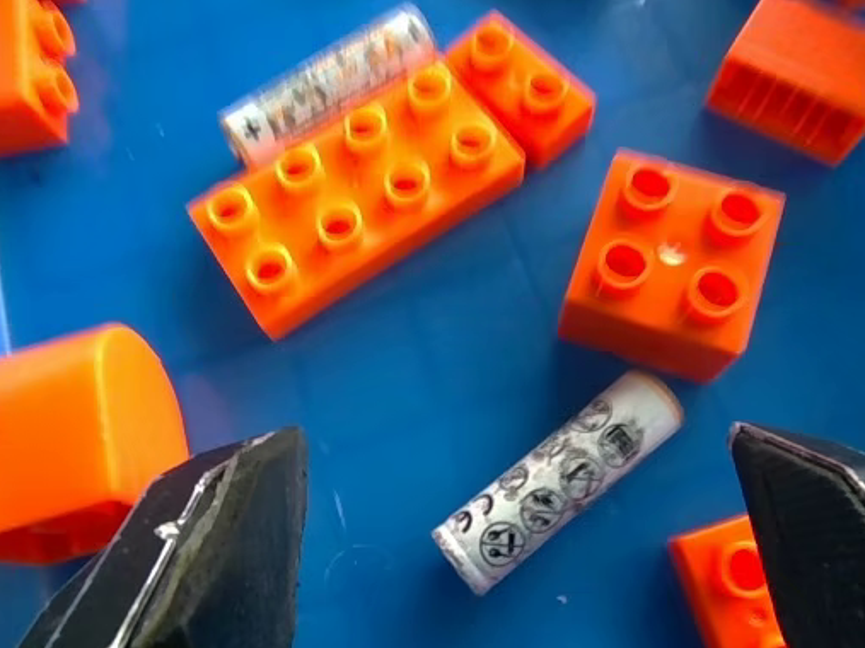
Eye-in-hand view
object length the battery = 2.0 inches
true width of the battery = 0.5 inches
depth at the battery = 4.6 inches
